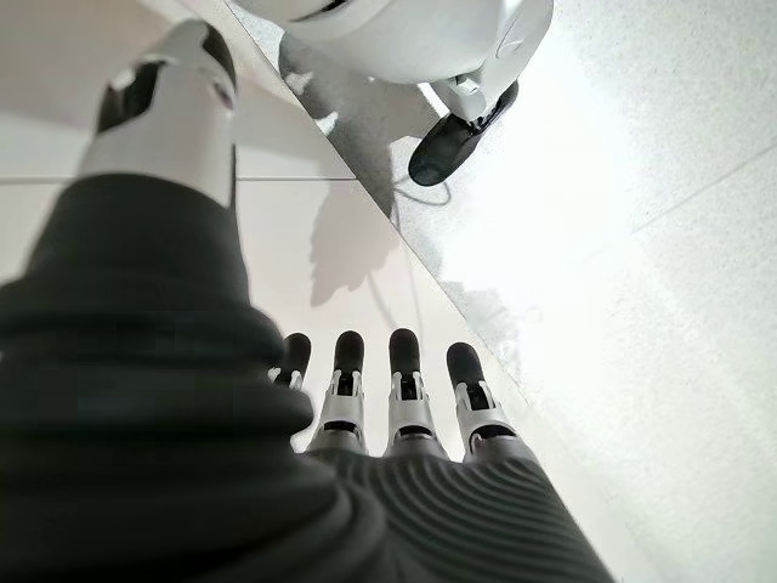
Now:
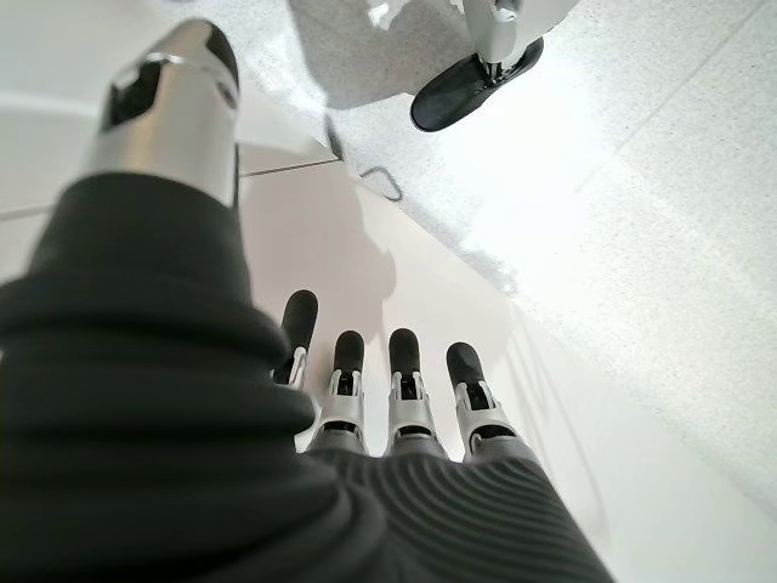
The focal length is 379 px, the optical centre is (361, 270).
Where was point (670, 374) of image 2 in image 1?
[642, 469]
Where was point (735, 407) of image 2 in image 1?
[701, 519]
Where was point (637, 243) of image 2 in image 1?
[636, 329]
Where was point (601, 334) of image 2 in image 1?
[580, 410]
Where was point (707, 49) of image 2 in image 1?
[744, 154]
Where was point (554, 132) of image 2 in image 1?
[573, 202]
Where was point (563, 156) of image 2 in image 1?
[578, 226]
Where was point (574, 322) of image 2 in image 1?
[556, 391]
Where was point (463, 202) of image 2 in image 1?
[470, 247]
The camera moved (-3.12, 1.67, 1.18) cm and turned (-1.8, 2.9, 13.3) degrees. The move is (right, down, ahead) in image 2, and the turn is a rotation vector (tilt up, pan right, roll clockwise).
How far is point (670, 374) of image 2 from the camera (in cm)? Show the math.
Match in image 1: (642, 469)
Lens distortion: too large to triangulate
Estimated depth: about 60.4 cm
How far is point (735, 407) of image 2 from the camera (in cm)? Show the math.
Match in image 1: (701, 519)
Lens distortion: too large to triangulate
Estimated depth: about 59.3 cm
